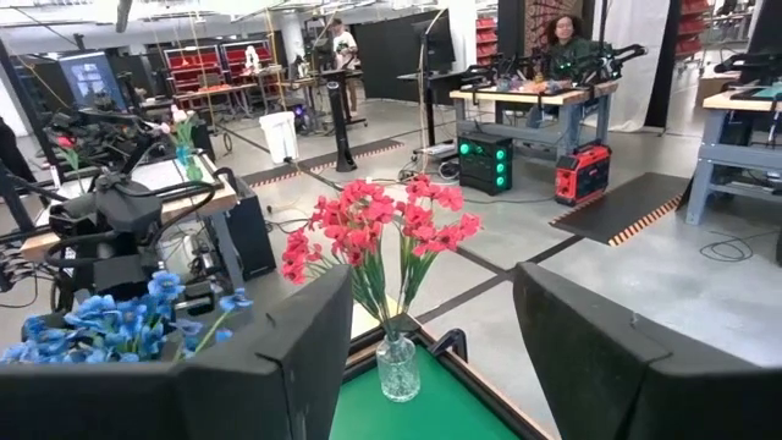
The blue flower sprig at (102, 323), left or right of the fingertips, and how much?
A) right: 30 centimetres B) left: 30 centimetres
B) left: 30 centimetres
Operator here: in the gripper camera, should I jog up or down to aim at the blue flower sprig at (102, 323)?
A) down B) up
A) down
